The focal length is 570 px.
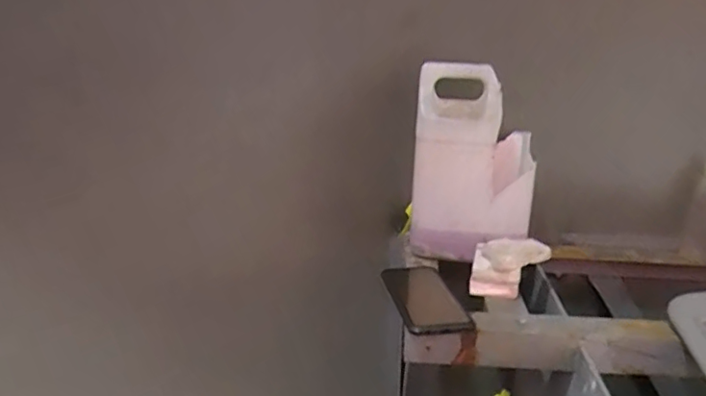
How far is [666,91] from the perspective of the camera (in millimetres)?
885

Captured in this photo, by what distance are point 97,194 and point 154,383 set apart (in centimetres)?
50.0

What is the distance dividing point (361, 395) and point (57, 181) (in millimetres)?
739

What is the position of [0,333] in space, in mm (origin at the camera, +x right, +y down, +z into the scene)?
(-760, 291, 1237)

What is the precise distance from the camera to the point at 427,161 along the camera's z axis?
872 mm

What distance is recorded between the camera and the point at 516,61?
0.890 m

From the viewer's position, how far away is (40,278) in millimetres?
1164

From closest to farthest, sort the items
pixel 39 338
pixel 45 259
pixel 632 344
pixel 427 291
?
pixel 632 344, pixel 427 291, pixel 45 259, pixel 39 338

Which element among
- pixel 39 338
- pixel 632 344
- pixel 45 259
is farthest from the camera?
pixel 39 338

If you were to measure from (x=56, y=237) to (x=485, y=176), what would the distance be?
0.817m

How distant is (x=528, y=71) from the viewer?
0.897 metres

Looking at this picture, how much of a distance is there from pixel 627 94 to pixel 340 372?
2.623 ft

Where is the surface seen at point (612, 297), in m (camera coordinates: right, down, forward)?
(0.423, 0.162, 0.936)

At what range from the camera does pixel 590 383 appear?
24.85 inches

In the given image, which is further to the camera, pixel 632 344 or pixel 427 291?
pixel 427 291

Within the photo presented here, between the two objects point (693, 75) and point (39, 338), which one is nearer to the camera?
point (693, 75)

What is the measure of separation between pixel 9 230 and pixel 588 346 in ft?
3.286

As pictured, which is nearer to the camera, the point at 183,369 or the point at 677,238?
the point at 677,238

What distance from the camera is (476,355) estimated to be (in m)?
0.695

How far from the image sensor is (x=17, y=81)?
725 mm

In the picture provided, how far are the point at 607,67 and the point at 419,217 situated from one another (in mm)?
374

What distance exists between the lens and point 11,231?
106.7 centimetres

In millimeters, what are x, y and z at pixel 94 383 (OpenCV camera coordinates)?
(-596, 429, 1323)
